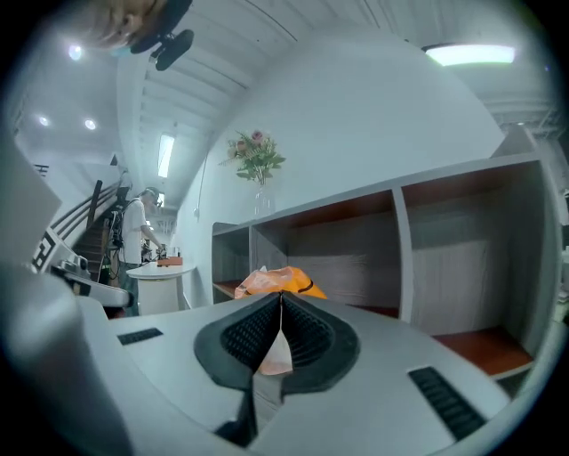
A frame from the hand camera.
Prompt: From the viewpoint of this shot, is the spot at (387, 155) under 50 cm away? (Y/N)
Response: Y

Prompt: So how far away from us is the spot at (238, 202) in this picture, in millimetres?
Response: 721

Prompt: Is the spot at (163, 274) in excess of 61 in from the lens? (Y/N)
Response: N

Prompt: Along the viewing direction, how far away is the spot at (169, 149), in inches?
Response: 57.7

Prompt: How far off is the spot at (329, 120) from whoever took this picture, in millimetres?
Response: 368

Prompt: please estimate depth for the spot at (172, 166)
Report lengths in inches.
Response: 88.8

